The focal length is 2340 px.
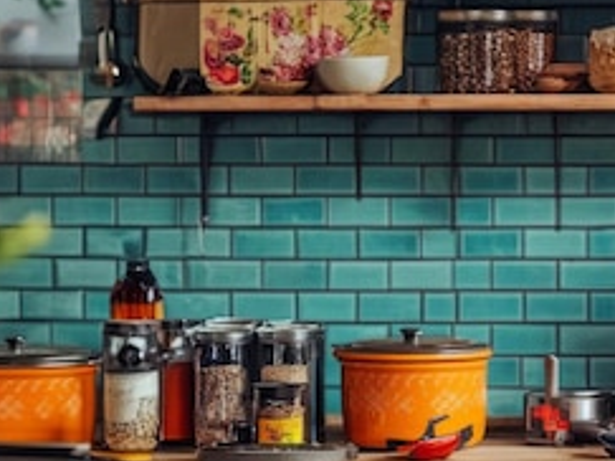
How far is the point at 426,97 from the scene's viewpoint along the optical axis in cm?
516

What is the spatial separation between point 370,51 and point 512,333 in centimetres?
74

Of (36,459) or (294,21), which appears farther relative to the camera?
(294,21)

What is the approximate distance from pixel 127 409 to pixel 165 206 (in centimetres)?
74

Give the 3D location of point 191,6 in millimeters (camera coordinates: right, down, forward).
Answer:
(-263, -509, 5357)

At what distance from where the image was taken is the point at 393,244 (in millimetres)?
5494

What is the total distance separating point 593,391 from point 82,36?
1.43 meters

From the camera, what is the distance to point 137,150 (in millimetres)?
5551

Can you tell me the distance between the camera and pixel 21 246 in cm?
240

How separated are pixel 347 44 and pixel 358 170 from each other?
344mm

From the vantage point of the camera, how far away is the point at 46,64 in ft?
18.0

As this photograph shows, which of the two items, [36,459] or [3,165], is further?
[3,165]

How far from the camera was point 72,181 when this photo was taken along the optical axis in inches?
219

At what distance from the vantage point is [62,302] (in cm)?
556

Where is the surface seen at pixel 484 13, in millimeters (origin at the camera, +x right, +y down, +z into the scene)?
(394, -483, 5206)

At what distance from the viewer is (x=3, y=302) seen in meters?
5.58

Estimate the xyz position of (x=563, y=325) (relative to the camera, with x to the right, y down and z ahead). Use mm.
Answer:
(597, 222, 5445)

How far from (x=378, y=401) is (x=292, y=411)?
21cm

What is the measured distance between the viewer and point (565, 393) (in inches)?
203

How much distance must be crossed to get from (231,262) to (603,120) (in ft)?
3.07
